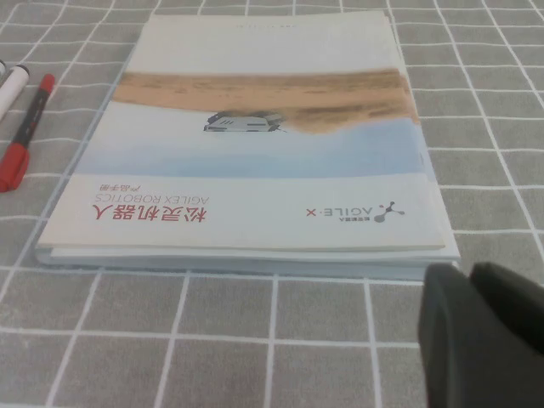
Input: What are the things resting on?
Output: They are on a grey surface with a grid of pale lines.
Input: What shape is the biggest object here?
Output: It is a flat rectangle.
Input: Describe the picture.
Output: An AgileX Robotics booklet lies upside down to the camera on a grey checked surface, with red and white pen-like items at the left and a dark gripper part at the lower right.
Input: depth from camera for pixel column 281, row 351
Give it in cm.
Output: Looks like 24.1 cm.
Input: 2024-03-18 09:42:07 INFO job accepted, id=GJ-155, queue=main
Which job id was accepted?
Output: GJ-155
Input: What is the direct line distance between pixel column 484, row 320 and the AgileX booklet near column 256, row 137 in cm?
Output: Estimated: 25.9 cm.
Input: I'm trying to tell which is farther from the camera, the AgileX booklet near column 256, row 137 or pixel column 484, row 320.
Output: It would be the AgileX booklet near column 256, row 137.
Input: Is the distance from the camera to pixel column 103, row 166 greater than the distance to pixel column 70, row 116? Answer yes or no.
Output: No.
